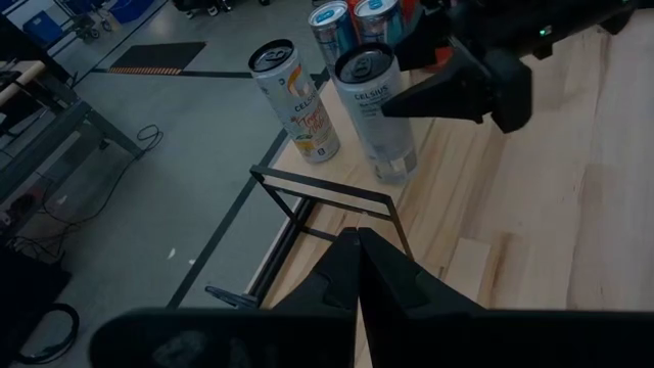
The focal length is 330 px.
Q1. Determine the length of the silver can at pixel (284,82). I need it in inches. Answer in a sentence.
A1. Taking its longest dimension, the silver can at pixel (284,82) measures about 6.2 inches.

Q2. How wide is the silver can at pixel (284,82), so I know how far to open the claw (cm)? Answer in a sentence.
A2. The estimated width of the silver can at pixel (284,82) is 5.3 centimeters.

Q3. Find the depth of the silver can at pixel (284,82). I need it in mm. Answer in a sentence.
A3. The camera sees the silver can at pixel (284,82) at a depth of 348 millimeters.

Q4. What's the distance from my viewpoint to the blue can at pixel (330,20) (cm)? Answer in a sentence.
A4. The range from the camera to the blue can at pixel (330,20) is 39.8 centimeters.

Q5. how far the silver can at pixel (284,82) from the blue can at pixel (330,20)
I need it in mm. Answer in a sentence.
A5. Going straight from the silver can at pixel (284,82) to the blue can at pixel (330,20) covers 114 millimeters.

